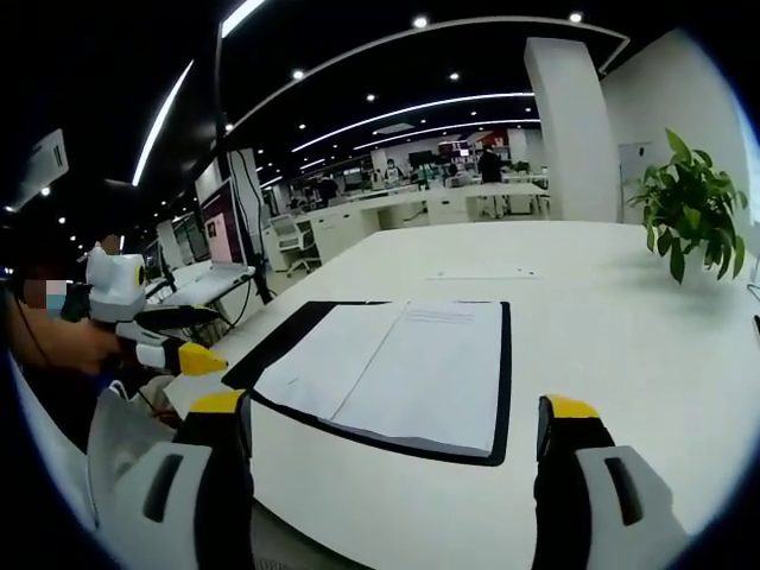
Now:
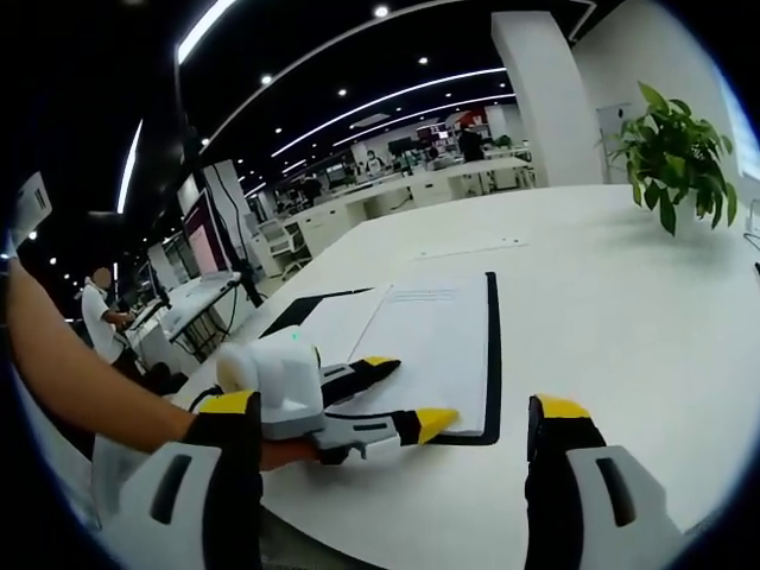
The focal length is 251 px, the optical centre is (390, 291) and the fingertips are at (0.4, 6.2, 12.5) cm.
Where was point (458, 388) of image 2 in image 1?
[469, 413]
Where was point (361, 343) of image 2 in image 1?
[376, 358]
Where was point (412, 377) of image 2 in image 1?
[425, 397]
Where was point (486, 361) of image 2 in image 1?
[496, 389]
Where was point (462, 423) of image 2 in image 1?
[470, 443]
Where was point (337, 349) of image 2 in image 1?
[350, 361]
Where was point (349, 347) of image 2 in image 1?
[364, 360]
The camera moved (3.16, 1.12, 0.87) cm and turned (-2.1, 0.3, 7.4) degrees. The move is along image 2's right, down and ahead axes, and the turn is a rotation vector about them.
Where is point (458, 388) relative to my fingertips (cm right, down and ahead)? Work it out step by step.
In image 1: (469, 413)
Lens distortion: too large to triangulate
Depth by eye ≈ 23.9 cm
Right of the camera ≈ 7.1 cm
Down from the camera ≈ 10.1 cm
From the fingertips = (right, down, depth) − fingertips = (7.1, 10.1, 23.9) − (0.4, 6.2, 12.5) = (6.7, 3.9, 11.4) cm
Between the fingers? no
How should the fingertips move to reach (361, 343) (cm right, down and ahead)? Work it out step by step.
In image 1: (376, 358)
Lens distortion: small
Corrected for the turn = (376, 358) rotated by (2.1, -0.3, -7.4) degrees = (383, 350)
Parallax in x = 383 − 361 = 22 px
Pixels from centre = 383 − 390 = -7 px
Depth = (focal length × move right − pixels from centre × move ahead) ÷ parallax = (251 × 3.16 − (-7) × 0.87) ÷ 22 = (793.16 − (-6.09)) ÷ 22 = 799.25 ÷ 22 = 36.3 cm
Right of the camera ≈ -4.2 cm
Down from the camera ≈ 7.8 cm
From the fingertips = (right, down, depth) − fingertips = (-4.2, 7.8, 36.3) − (0.4, 6.2, 12.5) = (-4.6, 1.6, 23.8) cm
Between the fingers? no
